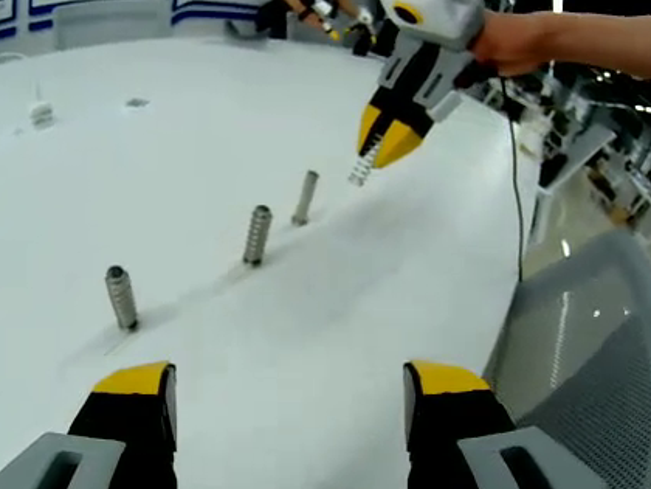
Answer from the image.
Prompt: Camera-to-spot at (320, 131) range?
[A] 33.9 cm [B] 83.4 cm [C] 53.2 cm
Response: C

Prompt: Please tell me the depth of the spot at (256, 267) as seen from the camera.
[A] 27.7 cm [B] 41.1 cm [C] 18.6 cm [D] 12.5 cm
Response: A

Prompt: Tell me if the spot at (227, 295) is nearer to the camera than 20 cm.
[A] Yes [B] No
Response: B

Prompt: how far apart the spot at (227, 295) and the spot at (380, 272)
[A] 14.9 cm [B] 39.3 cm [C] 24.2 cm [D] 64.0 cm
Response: A

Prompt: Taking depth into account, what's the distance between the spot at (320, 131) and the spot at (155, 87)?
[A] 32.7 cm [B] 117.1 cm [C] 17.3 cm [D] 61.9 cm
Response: A

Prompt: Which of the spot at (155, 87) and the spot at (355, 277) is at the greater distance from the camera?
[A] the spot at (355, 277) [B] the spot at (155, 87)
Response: B

